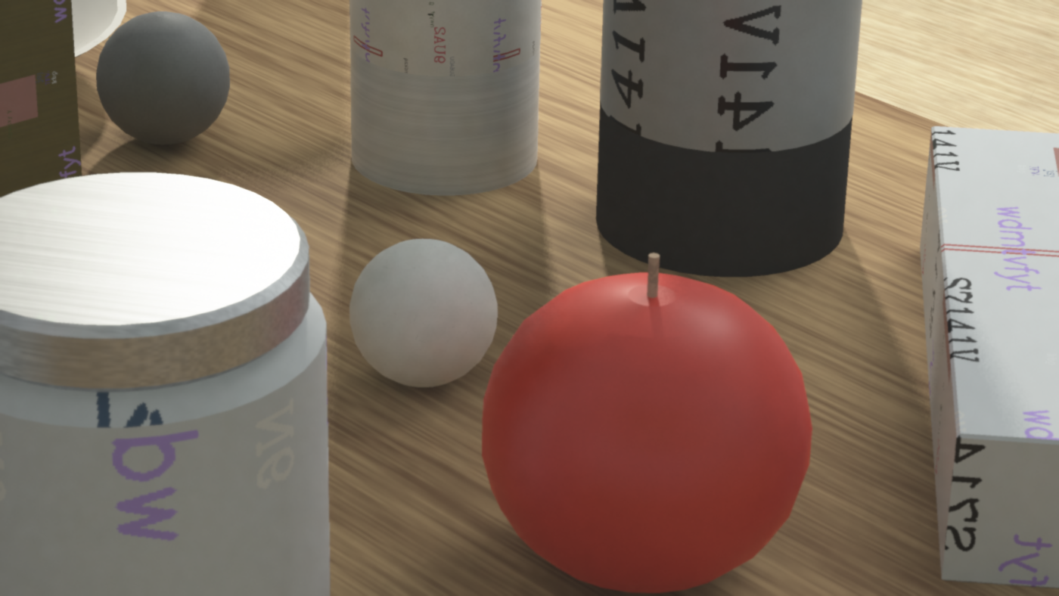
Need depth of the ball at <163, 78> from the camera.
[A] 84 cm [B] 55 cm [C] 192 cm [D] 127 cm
[A] 84 cm

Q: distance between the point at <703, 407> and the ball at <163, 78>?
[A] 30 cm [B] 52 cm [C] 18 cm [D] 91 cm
[A] 30 cm

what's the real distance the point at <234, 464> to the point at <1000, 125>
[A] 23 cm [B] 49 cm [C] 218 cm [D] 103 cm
[C] 218 cm

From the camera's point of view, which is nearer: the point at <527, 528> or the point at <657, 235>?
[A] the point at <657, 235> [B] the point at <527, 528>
[B] the point at <527, 528>

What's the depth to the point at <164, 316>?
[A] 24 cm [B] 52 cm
[B] 52 cm

